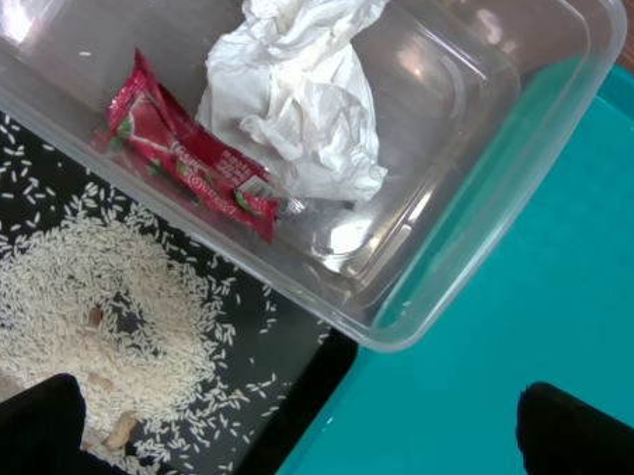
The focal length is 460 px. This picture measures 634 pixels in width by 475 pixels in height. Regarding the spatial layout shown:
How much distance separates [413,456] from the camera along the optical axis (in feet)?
1.03

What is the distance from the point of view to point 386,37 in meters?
0.28

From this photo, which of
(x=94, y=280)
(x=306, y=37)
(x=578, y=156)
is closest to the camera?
(x=306, y=37)

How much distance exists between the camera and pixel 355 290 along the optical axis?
0.978 feet

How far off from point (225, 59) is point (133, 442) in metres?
0.25

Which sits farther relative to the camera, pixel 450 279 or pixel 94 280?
pixel 94 280

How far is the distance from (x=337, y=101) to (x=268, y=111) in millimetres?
38

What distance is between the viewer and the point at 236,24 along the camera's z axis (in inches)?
10.84

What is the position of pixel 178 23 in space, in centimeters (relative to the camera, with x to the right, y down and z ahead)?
(-8.4, -13.0, 27.2)

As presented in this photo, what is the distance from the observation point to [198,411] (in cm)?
29.8

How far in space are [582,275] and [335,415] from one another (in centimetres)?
19.3

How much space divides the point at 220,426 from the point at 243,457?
0.089ft

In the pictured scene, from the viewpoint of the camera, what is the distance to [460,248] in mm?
213

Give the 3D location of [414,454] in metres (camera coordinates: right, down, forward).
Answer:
(0.067, 0.150, 0.314)

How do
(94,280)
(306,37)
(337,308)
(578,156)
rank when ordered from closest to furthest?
(337,308) → (306,37) → (94,280) → (578,156)

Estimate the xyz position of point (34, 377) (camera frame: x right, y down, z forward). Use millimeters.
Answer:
(-182, 90, 284)

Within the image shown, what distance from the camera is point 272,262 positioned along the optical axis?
0.23m

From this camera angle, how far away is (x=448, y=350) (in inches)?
12.17

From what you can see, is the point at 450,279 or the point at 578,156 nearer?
the point at 450,279

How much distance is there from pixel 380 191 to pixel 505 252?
9.4 cm

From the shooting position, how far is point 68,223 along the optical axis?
27.9 cm

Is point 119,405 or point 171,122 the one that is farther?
point 119,405

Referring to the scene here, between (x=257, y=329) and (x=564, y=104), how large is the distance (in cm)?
21.2
